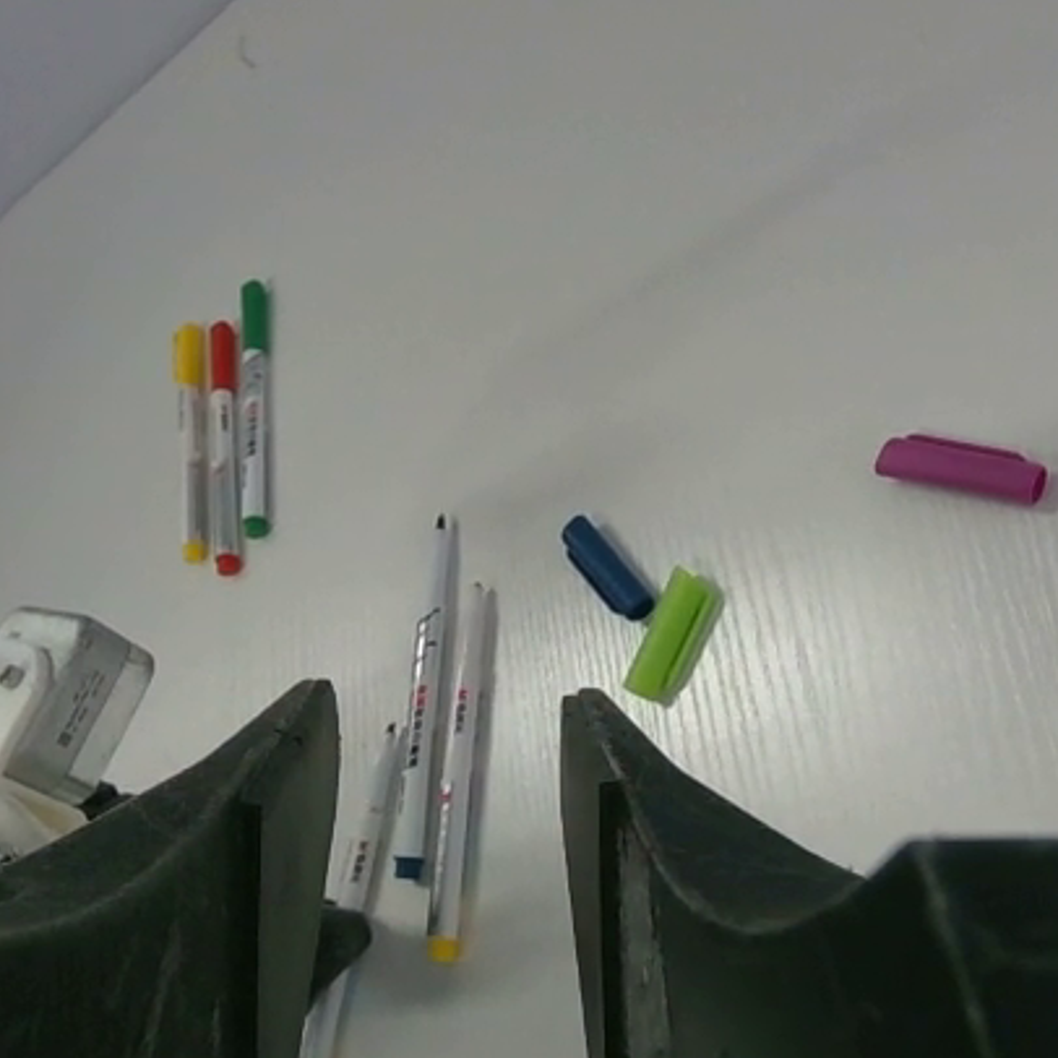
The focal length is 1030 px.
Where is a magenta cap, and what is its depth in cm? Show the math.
Location: (960, 467)
Endpoints: (879, 452), (1050, 484)
Span in the image = √((1050 - 879)² + (484 - 452)²) = 174 px
Real span ≈ 4.4 cm
Distance from the camera = focal length · real span / span in the image = 1030 · 4.4 / 174 = 26.0 cm
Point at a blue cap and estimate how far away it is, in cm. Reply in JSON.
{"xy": [608, 566], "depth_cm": 33.3}
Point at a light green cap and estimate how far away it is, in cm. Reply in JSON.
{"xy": [673, 634], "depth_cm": 31.3}
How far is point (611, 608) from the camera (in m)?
0.33
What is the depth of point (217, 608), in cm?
47.4
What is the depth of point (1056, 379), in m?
0.27
